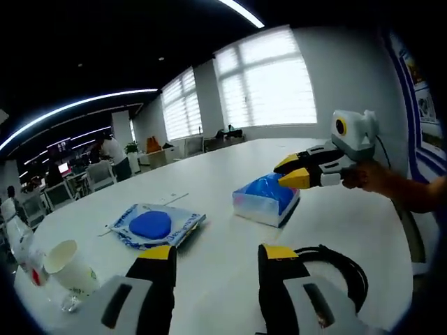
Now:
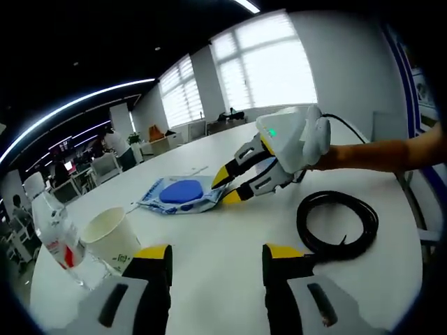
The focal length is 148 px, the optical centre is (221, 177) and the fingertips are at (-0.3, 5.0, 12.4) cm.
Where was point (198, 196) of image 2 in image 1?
[162, 235]
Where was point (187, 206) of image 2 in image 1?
[149, 245]
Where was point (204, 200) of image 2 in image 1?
[164, 242]
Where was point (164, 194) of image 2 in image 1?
[133, 224]
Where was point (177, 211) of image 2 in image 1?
[140, 247]
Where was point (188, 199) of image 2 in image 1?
[152, 236]
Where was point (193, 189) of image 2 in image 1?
[160, 225]
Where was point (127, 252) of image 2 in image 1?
[80, 286]
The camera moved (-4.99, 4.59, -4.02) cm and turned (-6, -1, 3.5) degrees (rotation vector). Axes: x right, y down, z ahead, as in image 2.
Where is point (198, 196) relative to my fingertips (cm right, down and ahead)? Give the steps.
Match in image 1: (162, 235)
Lens distortion: too large to triangulate
Depth ≈ 29.6 cm
Right of the camera = (x − centre x) × depth ÷ focal length = (198 − 221) × 29.6 ÷ 148 = -4.6 cm
Down from the camera = (y − centre y) × depth ÷ focal length = (196 − 177) × 29.6 ÷ 148 = 3.8 cm
From the fingertips = (right, down, depth) − fingertips = (-4.6, 3.8, 29.6) − (-0.3, 5.0, 12.4) = (-4.3, -1.2, 17.2) cm
Between the fingers? no
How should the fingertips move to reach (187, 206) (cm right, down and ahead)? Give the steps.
Match in image 1: (149, 245)
Lens distortion: too large to triangulate
Depth ≈ 26.9 cm
Right of the camera ≈ -6.4 cm
Down from the camera ≈ 5.6 cm
From the fingertips = (right, down, depth) − fingertips = (-6.4, 5.6, 26.9) − (-0.3, 5.0, 12.4) = (-6.1, 0.6, 14.5) cm
Between the fingers? no
